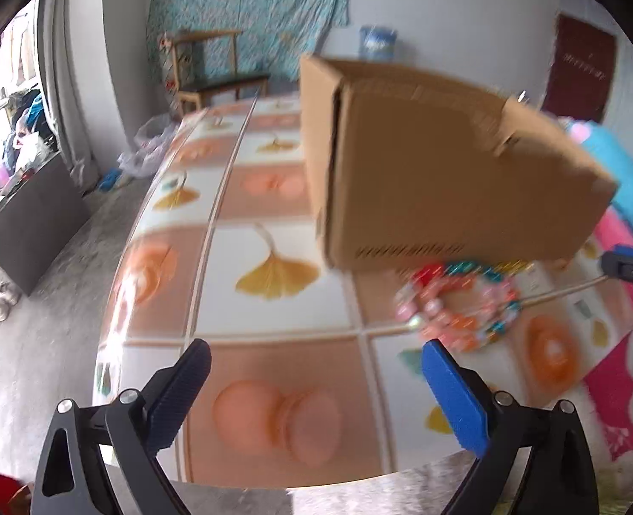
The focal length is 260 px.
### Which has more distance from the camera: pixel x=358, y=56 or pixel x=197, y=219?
Pixel x=358, y=56 is farther.

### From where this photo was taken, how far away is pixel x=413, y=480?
It's about 91 mm away.

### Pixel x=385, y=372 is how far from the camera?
Its depth is about 135 mm.

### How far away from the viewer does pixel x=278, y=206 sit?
230 mm, roughly.

